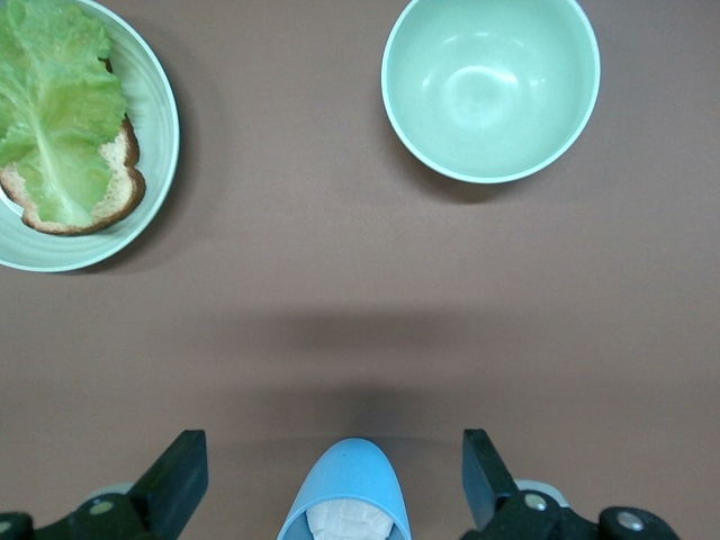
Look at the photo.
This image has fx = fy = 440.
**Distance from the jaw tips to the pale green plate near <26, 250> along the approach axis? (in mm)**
166 millimeters

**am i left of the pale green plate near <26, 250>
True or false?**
false

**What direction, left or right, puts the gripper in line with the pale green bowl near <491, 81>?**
right

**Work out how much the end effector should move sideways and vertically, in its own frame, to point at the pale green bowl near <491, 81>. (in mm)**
101 millimeters right; 186 millimeters up

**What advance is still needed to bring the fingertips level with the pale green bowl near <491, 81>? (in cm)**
16.2 centimeters

